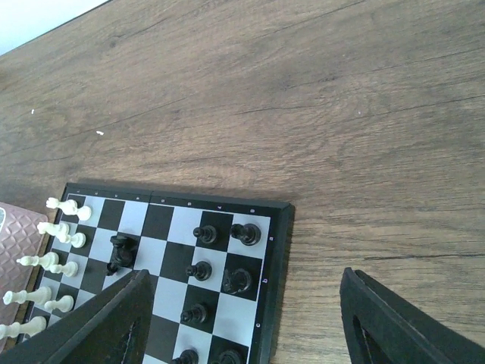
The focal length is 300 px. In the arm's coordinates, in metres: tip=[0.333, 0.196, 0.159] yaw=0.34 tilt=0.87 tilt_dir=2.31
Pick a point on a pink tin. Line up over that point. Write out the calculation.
Pink tin: at (19, 239)
Where the gripper would land: (328, 288)
Offset right in the picture ≈ -0.348 m
Offset up in the picture ≈ 0.053 m
Picture right, in the arm's axes = (cos(yaw), sin(yaw)) = (cos(0.34), sin(0.34)) = (0.943, 0.333)
Picture up, in the arm's axes = (-sin(yaw), cos(yaw)) = (-0.333, 0.943)
Move = offset right × picture right + offset up × picture up = -0.348 × (0.943, 0.333) + 0.053 × (-0.333, 0.943) = (-0.346, -0.066) m
Target = tip + move = (0.333, 0.196) + (-0.346, -0.066) = (-0.013, 0.130) m
Length of the move = √((-0.346)² + (-0.066)²) = 0.352 m
Lined up already (within 0.02 m)? 0.352 ≥ 0.02, so no
